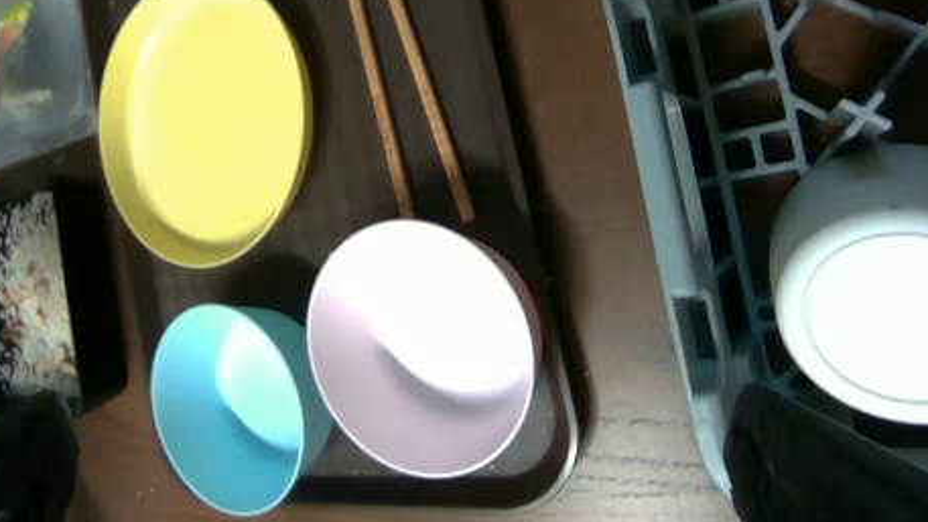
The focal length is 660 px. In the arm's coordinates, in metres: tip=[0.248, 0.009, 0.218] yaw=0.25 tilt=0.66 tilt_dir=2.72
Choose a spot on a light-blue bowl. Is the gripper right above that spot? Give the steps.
Light-blue bowl: pixel (242, 419)
Going straight down, the gripper lands at: (663, 269)
Gap right in the picture ≈ -0.252 m
Gap up in the picture ≈ -0.116 m
Picture right, in the arm's axes = (cos(yaw), sin(yaw)) = (cos(0.25), sin(0.25)) = (0.969, 0.247)
Picture up, in the arm's axes = (-sin(yaw), cos(yaw)) = (-0.247, 0.969)
Move = gap right × picture right + gap up × picture up = -0.252 × (0.969, 0.247) + (-0.116) × (-0.247, 0.969) = (-0.216, -0.175) m
Goal = tip + move = (0.248, 0.009) + (-0.216, -0.175) = (0.032, -0.166) m
Length of the move = √((-0.216)² + (-0.175)²) = 0.278 m
Lined up (within 0.02 m)? 0.278 ≥ 0.02, so no
